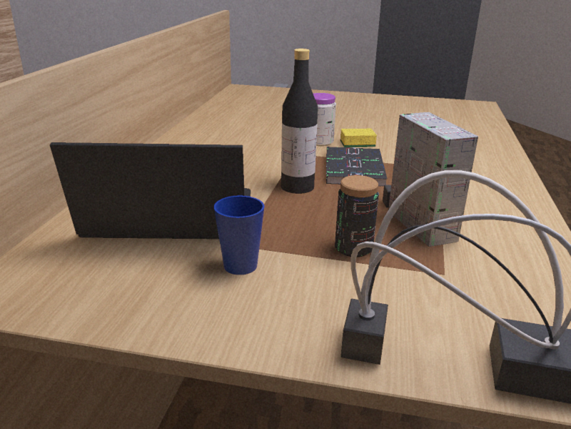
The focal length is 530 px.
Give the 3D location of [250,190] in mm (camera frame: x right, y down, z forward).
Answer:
(-77, -53, 1187)

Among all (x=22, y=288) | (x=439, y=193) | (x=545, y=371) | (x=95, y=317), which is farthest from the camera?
(x=439, y=193)

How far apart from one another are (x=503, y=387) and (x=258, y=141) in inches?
39.19

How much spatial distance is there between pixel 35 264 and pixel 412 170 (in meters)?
0.688

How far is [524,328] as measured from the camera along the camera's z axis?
0.687 metres

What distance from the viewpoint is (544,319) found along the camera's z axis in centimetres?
62.8

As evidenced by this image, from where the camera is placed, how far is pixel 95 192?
3.006 feet

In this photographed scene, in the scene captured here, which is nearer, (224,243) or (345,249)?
(224,243)

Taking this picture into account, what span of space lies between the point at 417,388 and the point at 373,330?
0.087m

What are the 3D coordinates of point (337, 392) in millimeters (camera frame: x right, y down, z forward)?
(65, 222, 666)

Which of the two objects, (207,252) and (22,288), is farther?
(207,252)

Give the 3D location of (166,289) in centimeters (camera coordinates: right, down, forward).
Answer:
(-18.8, 11.8, 84.1)

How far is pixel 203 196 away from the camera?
3.031ft

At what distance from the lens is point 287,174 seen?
45.82 inches

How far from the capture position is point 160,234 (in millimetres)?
976

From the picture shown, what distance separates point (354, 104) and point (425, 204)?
96.3cm

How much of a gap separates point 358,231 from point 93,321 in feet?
1.455

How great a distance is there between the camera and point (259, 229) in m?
0.856

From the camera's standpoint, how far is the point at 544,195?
1.193m

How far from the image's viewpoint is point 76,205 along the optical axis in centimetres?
93.3

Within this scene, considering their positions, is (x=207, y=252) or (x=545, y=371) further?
(x=207, y=252)

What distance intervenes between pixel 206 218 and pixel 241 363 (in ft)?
1.086

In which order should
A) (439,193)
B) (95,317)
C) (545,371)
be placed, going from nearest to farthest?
(545,371), (95,317), (439,193)
